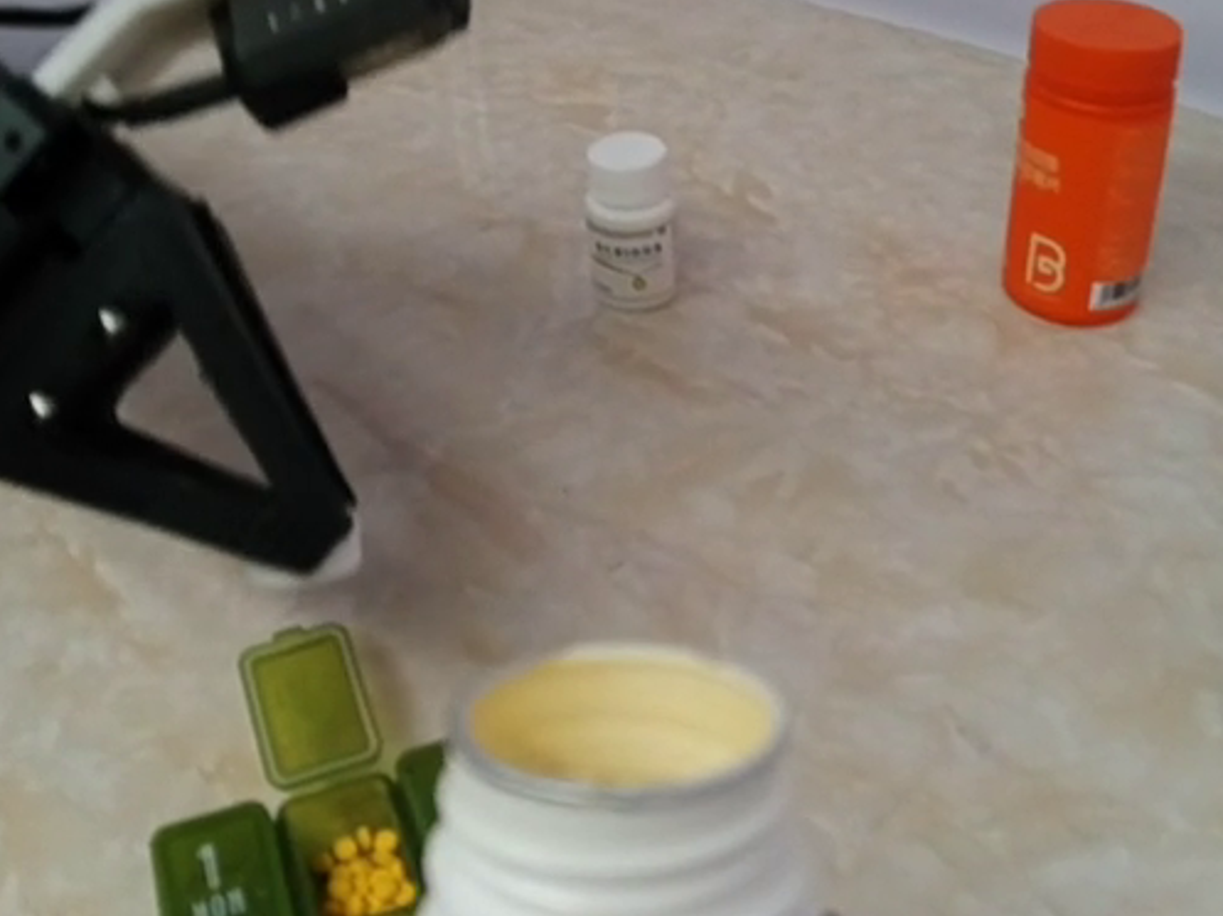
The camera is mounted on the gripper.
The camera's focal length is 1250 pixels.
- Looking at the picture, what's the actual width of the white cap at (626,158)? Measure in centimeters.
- 2.6 cm
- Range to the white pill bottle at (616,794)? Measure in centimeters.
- 7.1 cm
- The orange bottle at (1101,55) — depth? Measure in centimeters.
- 37.8 cm
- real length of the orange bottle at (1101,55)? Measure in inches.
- 4.5 in
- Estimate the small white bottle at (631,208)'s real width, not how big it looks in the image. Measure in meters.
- 0.030 m
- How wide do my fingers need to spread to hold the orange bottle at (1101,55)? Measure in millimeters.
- 49 mm
